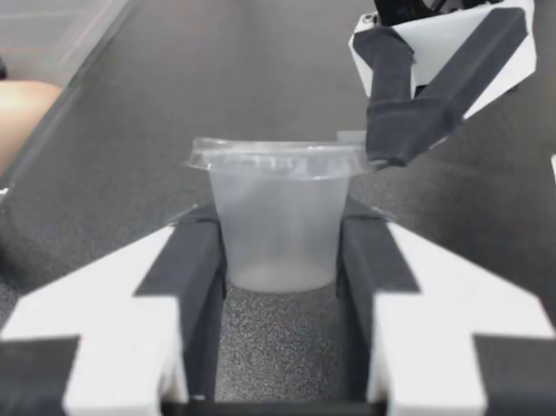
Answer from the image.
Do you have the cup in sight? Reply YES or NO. YES
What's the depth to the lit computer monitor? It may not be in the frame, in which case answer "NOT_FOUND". NOT_FOUND
